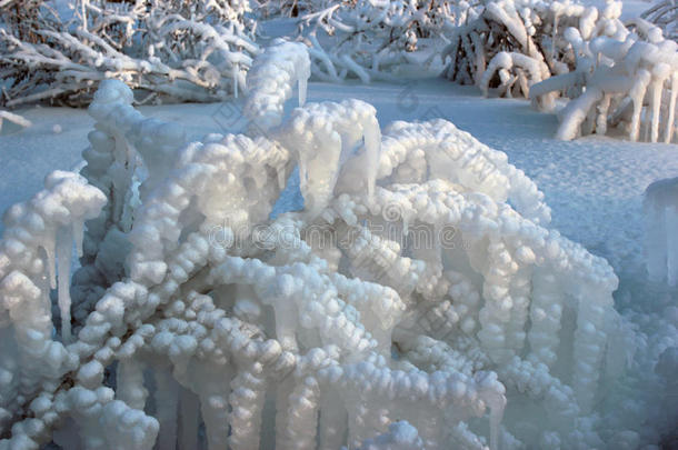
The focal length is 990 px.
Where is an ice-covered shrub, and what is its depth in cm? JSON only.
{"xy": [619, 85], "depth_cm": 401.5}
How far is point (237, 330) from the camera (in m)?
1.88
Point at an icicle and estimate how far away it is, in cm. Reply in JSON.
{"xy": [65, 279], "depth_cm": 186.6}
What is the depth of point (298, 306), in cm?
187.4
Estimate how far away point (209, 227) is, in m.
1.97
